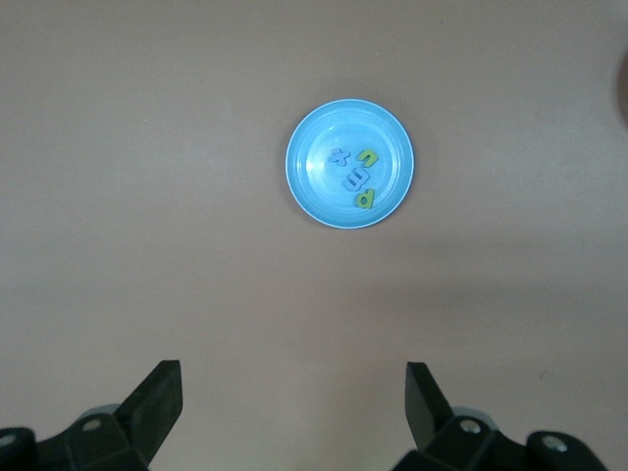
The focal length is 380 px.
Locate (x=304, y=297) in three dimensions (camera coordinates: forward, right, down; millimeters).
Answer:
(646, -21, 98)

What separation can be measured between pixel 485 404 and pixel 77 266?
74.9 centimetres

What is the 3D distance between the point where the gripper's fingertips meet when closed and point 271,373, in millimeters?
533

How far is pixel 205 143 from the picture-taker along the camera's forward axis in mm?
621

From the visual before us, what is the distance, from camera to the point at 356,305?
0.644m

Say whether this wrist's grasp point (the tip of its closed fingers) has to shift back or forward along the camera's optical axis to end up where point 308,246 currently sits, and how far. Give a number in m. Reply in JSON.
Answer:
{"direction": "forward", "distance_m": 0.471}

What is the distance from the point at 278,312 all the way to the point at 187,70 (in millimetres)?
424

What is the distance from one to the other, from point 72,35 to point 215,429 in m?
0.707

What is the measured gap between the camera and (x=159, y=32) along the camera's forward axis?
0.602 m

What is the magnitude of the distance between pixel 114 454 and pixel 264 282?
561mm

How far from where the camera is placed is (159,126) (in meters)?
0.620

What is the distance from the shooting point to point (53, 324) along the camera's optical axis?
0.668 m

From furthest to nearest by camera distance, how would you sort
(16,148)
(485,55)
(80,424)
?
1. (16,148)
2. (485,55)
3. (80,424)

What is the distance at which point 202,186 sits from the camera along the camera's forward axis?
62.9 centimetres

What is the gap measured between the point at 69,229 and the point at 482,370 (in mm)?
749

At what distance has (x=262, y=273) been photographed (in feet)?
2.111

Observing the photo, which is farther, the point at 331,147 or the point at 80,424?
the point at 331,147

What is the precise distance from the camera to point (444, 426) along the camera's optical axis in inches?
4.33

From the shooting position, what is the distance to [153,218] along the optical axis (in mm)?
639

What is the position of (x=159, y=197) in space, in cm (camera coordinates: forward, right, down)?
(63.4, -26.4, -7.0)

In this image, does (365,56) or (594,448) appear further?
(594,448)

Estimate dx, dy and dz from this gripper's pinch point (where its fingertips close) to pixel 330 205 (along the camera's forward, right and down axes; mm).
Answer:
(453, 31, -118)

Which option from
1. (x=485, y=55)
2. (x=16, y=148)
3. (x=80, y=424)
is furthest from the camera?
(x=16, y=148)

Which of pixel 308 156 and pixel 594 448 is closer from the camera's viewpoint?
pixel 308 156

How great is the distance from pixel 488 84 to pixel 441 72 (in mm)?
77

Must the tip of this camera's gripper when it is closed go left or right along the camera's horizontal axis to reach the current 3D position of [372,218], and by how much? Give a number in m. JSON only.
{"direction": "right", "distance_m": 0.098}

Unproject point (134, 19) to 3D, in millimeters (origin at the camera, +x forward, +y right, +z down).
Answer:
(601, -291, -352)
